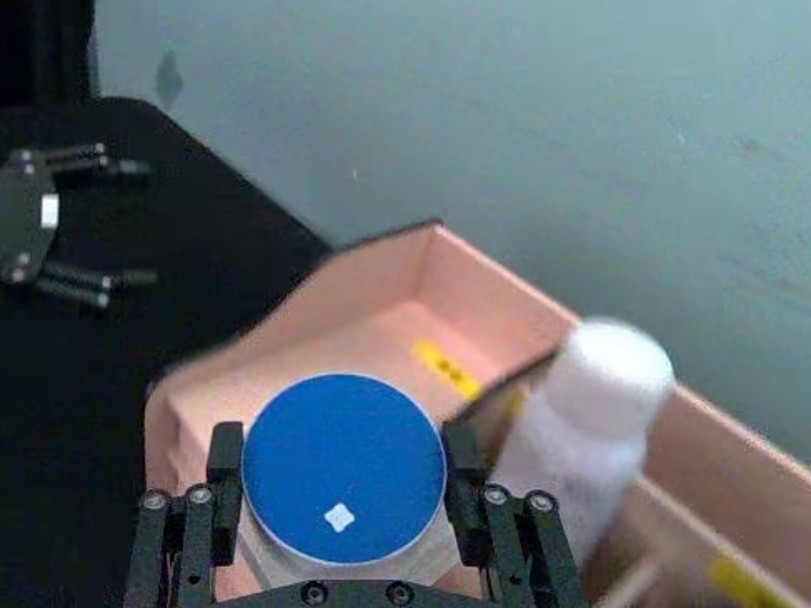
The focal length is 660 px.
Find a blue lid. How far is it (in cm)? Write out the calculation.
Location: (342, 468)
Opposite edges: (343, 373), (343, 565)
Apparent size = 565 − 373 = 192 px
Physical size ≈ 4.3 cm
Depth = focal length × physical size / apparent size = 660 × 4.3 / 192 = 14.8 cm
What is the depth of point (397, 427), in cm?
15.6
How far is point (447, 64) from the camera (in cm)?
46.7
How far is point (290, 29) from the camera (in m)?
0.596
